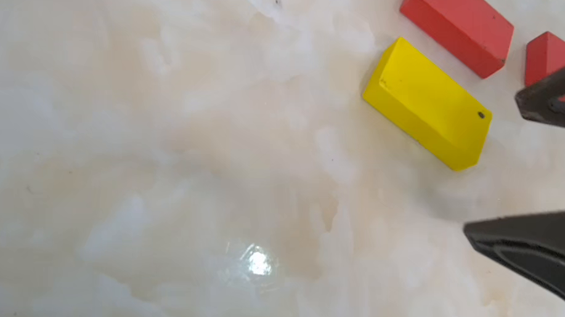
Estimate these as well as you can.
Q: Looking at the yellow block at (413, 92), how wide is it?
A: 3.3 cm.
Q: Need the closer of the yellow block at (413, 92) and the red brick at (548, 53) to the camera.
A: The yellow block.
